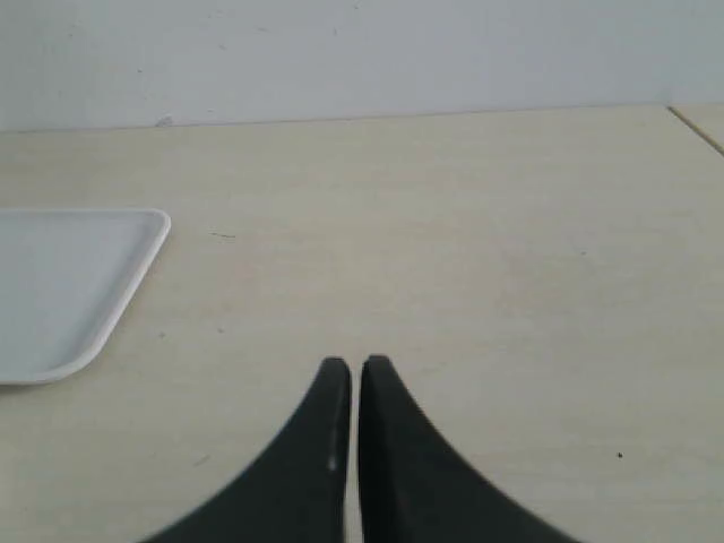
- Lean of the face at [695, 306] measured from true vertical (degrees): 90
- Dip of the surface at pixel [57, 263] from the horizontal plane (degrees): 1
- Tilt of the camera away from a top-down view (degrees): 52
